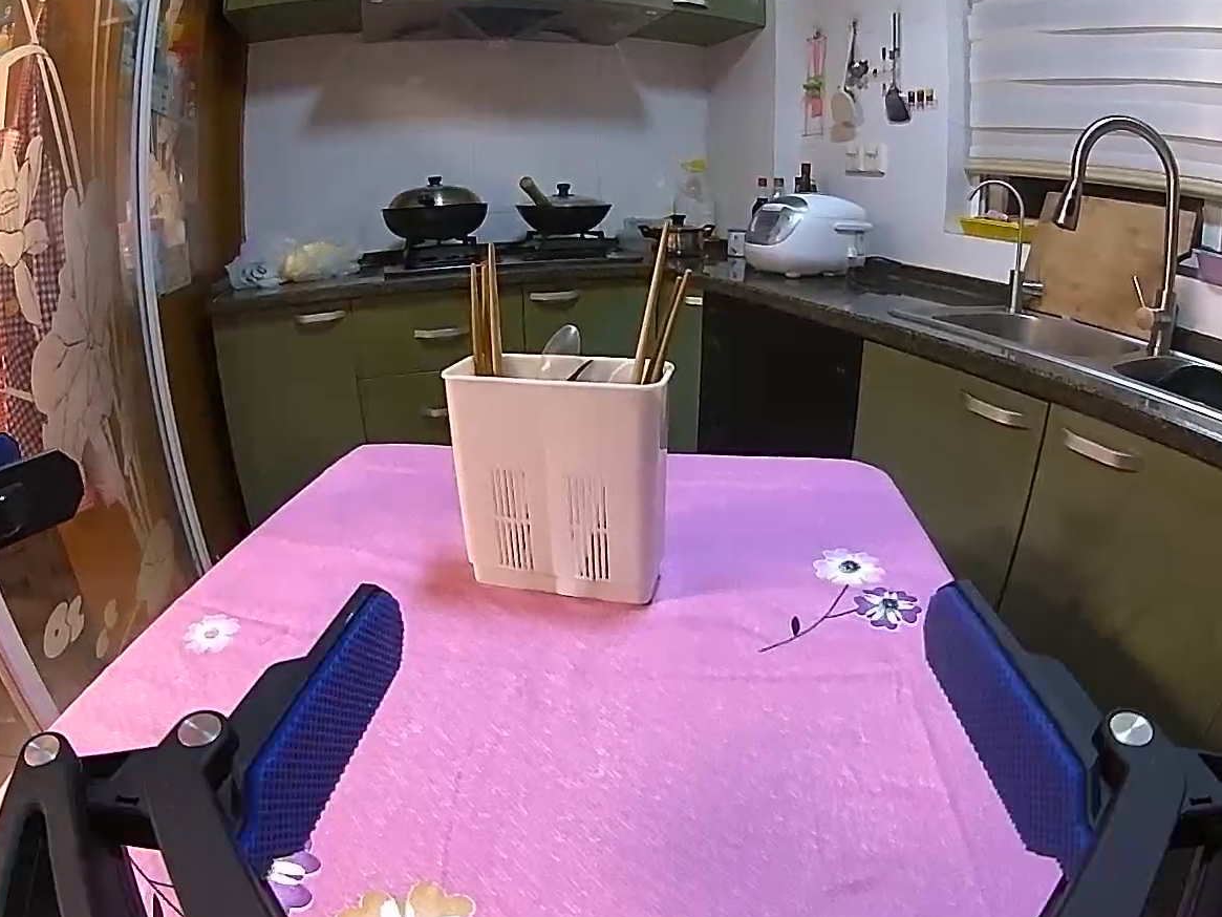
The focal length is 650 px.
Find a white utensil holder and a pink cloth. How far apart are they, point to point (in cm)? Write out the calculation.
White utensil holder: pixel (558, 464), depth ≈ 40.1 cm
Pink cloth: pixel (733, 861), depth ≈ 23.7 cm
Difference across the image ≈ 19.3 cm
Depth difference = 40.1 − 23.7 = 16.4 cm
Straight-line distance = √(difference across the image² + depth difference²) = √(19.3² + 16.4²) = 25.3 cm
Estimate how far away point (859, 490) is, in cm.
60.3
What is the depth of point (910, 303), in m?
1.240
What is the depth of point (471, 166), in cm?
203.9
